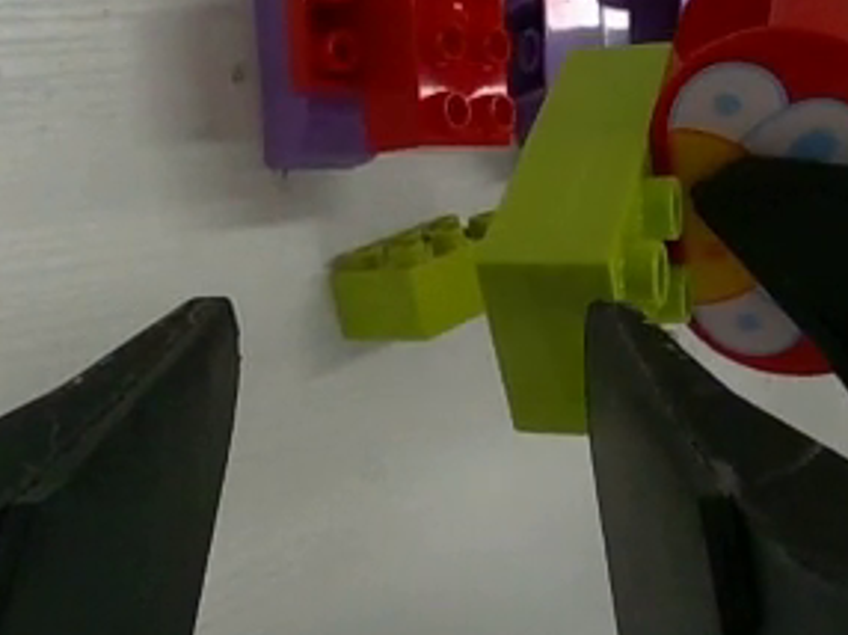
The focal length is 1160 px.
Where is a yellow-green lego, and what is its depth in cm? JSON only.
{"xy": [588, 224], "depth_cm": 16.1}
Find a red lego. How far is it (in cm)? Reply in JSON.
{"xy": [437, 45], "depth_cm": 26.2}
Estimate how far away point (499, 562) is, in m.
0.356
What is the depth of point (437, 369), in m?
0.342
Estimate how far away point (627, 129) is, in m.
0.176
